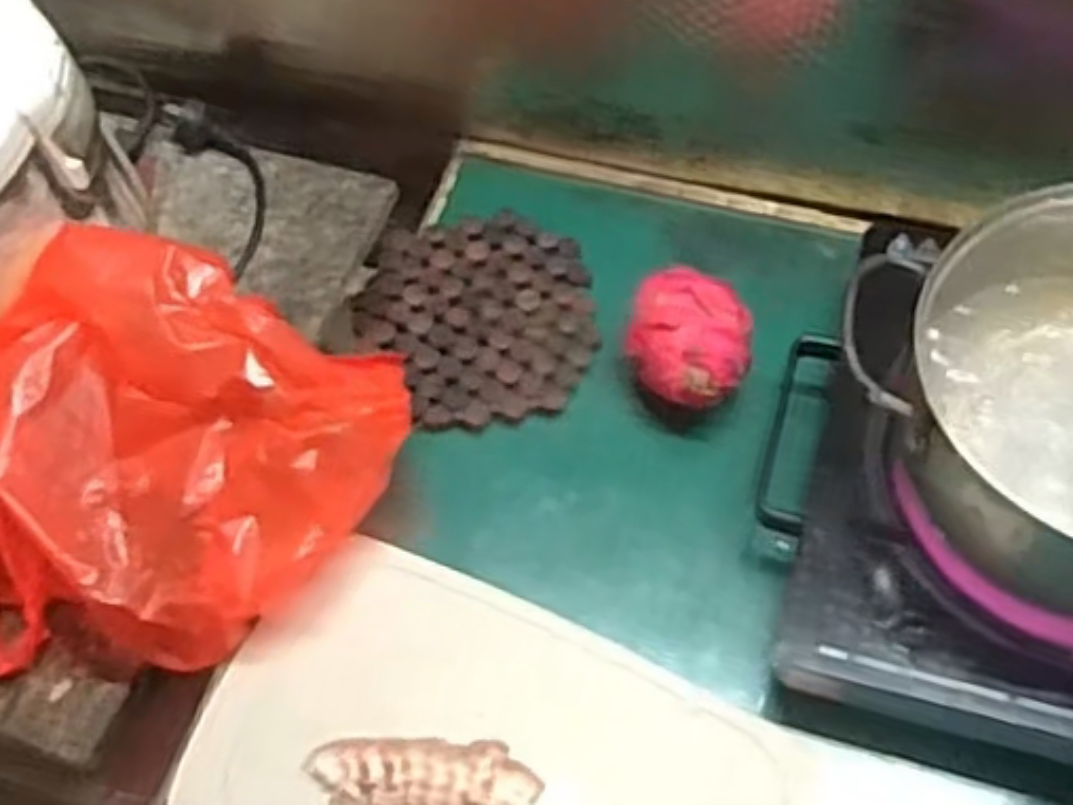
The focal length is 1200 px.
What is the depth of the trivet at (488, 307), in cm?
83.7
